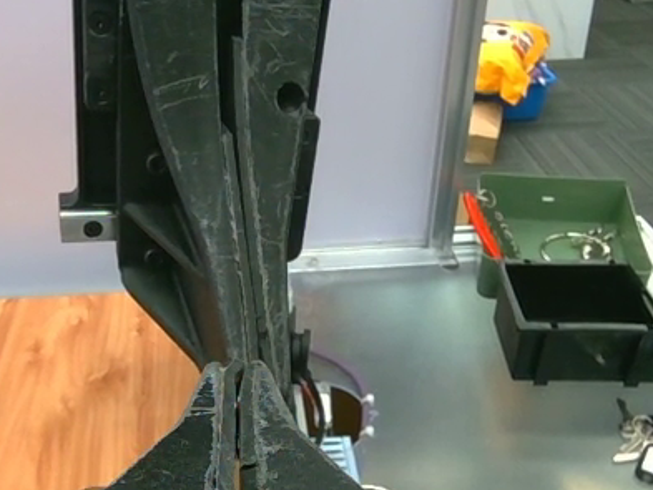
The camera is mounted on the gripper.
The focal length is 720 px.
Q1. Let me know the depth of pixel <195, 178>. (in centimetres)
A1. About 17.0 centimetres.

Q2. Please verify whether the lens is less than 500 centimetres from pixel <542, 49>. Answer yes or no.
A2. Yes.

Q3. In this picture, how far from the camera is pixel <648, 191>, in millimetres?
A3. About 2848 millimetres.

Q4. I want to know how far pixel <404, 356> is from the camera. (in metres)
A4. About 0.791 metres.

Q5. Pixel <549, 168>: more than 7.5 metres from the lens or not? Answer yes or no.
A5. No.

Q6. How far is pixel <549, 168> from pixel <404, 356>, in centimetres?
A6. About 238.3 centimetres.

